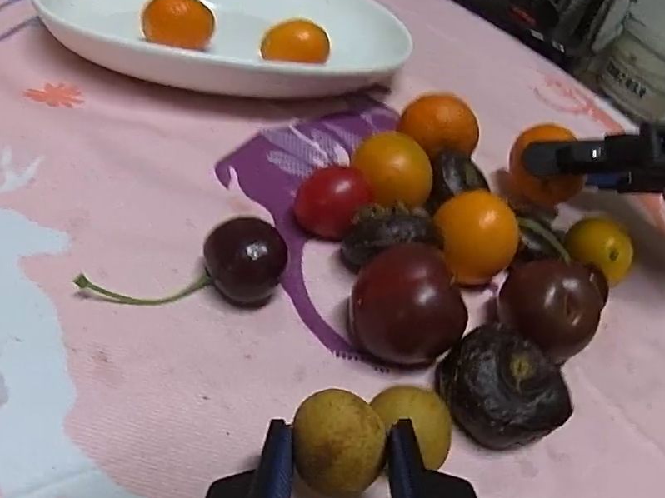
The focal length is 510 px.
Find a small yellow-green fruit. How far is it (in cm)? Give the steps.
Location: (394, 403)
Opposite edges: (388, 388), (449, 448)
Span in the image = √((449 − 388)² + (448 − 388)²) = 86 px
True span ≈ 2.5 cm
Depth = focal length × true span / span in the image = 510 × 2.5 / 86 = 14.8 cm
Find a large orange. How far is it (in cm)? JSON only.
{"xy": [398, 170], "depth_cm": 20.9}
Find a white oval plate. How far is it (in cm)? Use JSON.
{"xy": [88, 1], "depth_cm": 27.8}
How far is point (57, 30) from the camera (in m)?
0.207
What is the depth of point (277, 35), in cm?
25.7
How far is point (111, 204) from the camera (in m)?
0.183
